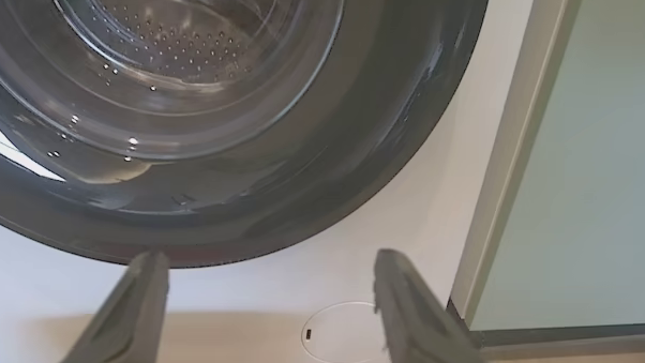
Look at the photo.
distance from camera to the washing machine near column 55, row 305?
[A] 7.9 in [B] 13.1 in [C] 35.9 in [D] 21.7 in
D
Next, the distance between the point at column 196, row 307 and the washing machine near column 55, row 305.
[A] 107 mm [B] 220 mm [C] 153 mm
C
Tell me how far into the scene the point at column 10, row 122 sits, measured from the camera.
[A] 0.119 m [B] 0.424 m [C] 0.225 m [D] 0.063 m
B
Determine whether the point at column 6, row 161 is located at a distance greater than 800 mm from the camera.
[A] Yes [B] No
B
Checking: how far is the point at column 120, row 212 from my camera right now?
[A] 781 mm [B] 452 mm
B
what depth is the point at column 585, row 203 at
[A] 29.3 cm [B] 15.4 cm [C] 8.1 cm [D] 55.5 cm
D
